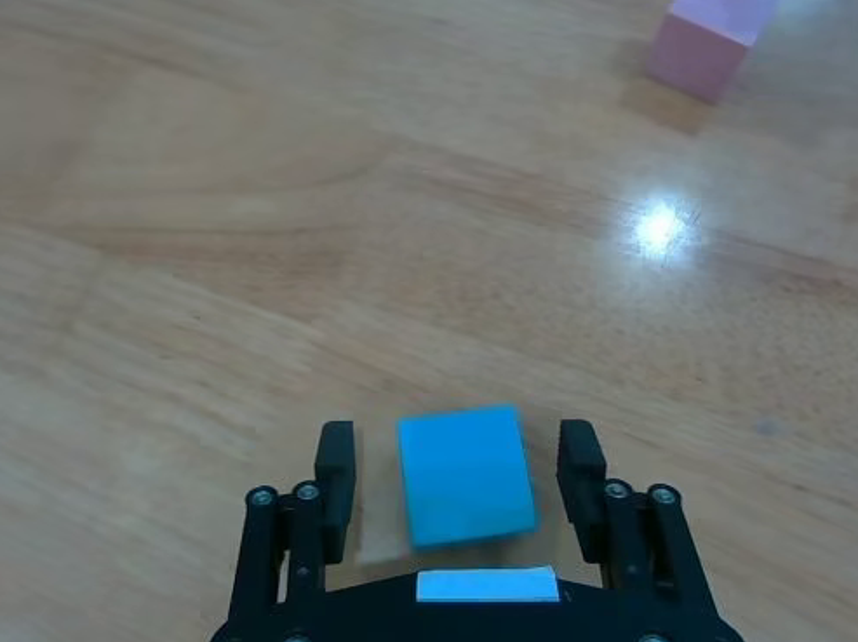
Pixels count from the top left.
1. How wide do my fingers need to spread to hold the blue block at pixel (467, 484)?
2.9cm
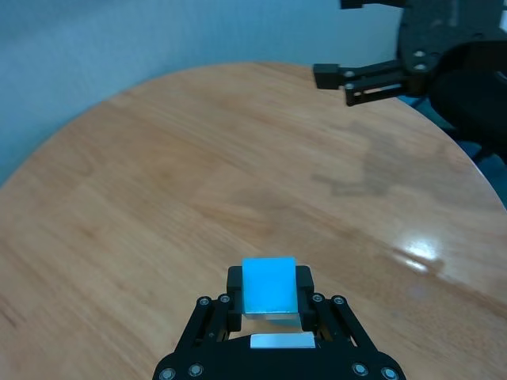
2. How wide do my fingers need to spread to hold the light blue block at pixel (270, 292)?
2.7cm
